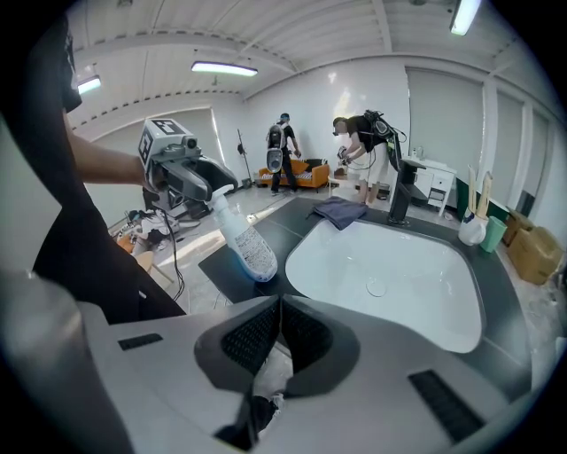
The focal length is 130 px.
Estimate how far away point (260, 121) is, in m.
3.074
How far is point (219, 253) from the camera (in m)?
0.334
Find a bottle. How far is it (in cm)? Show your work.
Pixel: (244, 239)
Edge pixels: (215, 191), (270, 280)
Span in the image = sqrt((270 - 215)^2 + (280 - 191)^2) = 105 px
Physical span: about 17.0 cm
Distance = focal length * physical span / span in the image = 130 * 17.0 / 105 = 21.0 cm
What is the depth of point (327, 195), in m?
2.502
